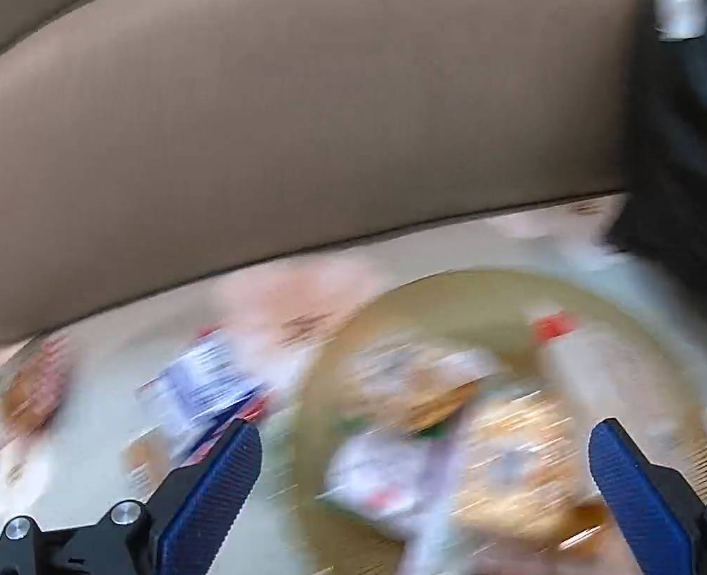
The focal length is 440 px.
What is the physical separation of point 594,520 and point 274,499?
0.215 m

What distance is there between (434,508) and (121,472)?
0.275 metres

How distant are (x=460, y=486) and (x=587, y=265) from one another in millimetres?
285

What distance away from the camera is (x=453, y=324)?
0.992 feet

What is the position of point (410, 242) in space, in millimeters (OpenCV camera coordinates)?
(57, -46, 445)

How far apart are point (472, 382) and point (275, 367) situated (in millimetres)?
194

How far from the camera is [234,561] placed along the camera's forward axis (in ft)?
0.839

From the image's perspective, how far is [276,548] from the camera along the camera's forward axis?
25.8 centimetres

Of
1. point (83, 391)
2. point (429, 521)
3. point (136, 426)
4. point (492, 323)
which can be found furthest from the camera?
point (83, 391)

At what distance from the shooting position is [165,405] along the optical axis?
0.339m

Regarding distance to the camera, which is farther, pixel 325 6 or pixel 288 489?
pixel 325 6

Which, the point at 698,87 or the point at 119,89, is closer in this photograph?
the point at 698,87

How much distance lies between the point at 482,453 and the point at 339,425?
0.094 metres

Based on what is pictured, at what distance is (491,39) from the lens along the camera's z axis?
1.130 ft

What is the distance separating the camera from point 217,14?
312mm

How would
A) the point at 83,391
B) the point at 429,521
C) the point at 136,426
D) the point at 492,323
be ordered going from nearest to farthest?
the point at 429,521, the point at 492,323, the point at 136,426, the point at 83,391

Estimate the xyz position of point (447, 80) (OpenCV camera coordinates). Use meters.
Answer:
(0.080, -0.191, 0.362)

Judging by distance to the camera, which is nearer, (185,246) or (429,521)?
(429,521)

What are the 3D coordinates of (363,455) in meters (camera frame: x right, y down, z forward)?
(0.004, 0.099, 0.244)

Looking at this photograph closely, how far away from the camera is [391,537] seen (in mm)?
228

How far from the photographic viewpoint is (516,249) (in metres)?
0.415

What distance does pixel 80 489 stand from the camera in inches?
12.38

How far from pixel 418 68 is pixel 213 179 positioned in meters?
0.211
